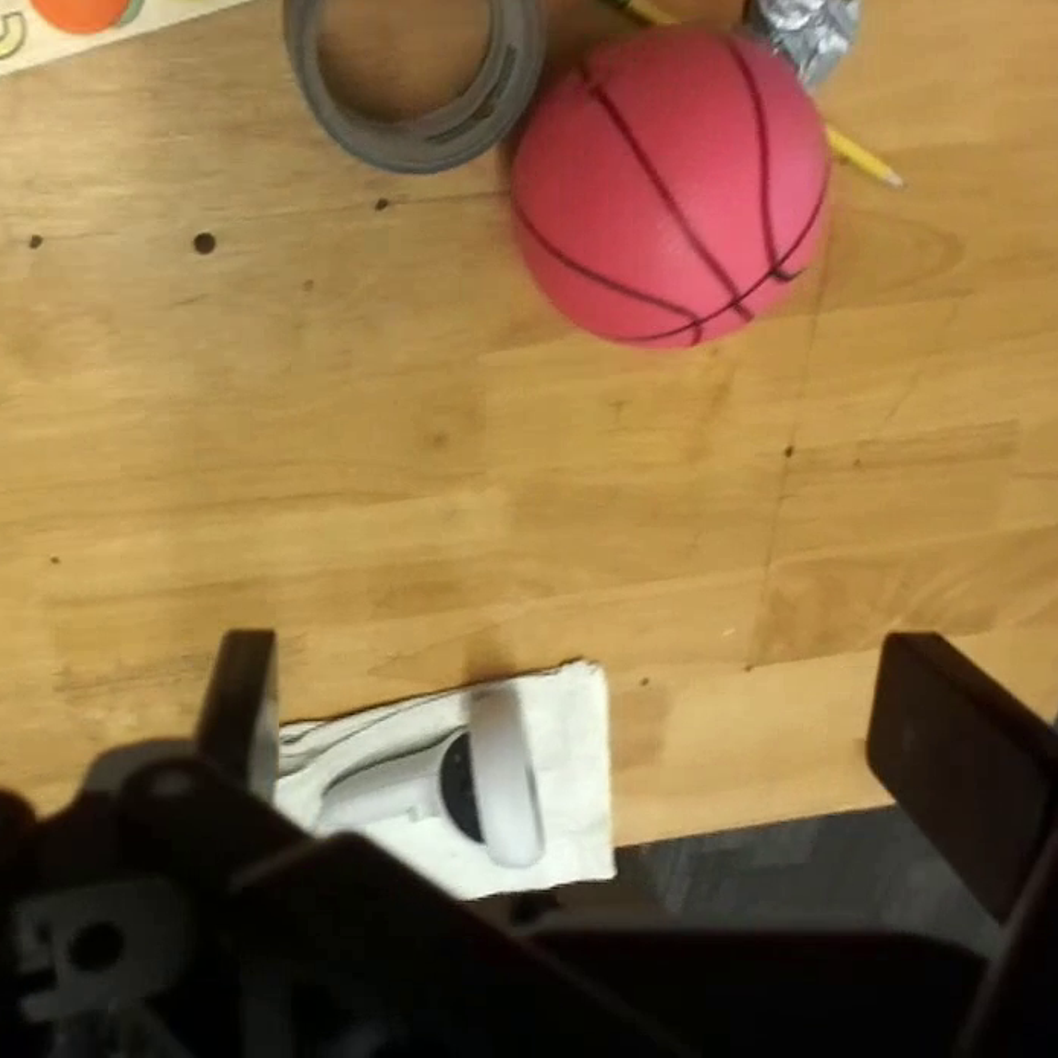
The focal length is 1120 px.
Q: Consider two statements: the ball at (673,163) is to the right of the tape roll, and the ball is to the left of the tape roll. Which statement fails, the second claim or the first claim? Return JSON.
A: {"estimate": "the second claim"}
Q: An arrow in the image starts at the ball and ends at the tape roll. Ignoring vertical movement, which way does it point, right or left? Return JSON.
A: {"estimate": "left"}
